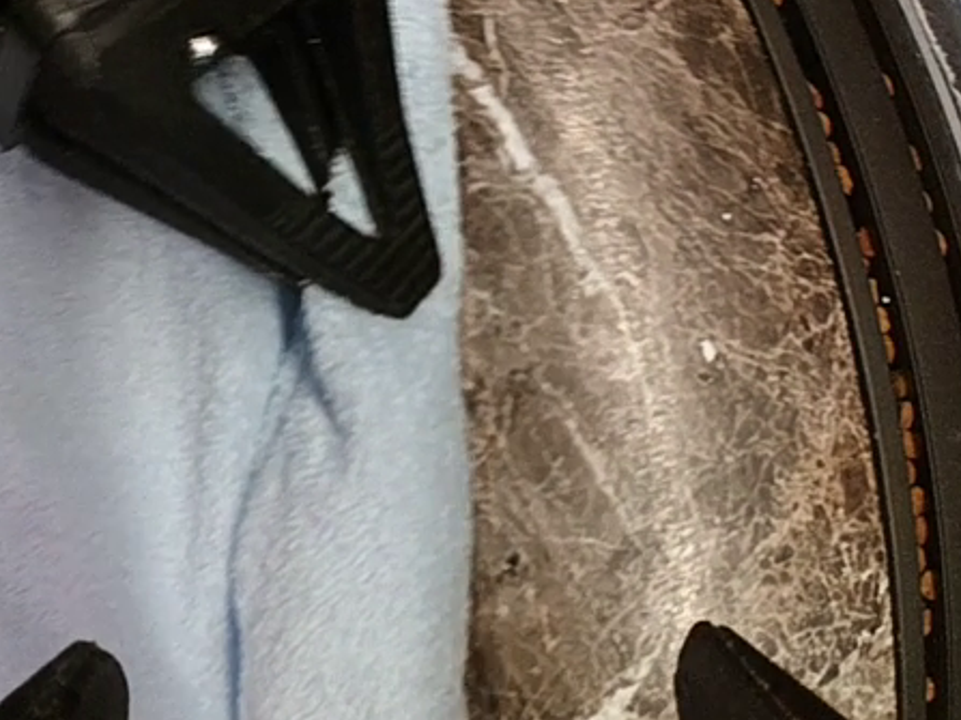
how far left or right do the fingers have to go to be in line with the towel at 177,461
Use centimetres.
4.5 cm left

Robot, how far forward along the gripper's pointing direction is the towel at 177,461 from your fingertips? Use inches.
2.2 in

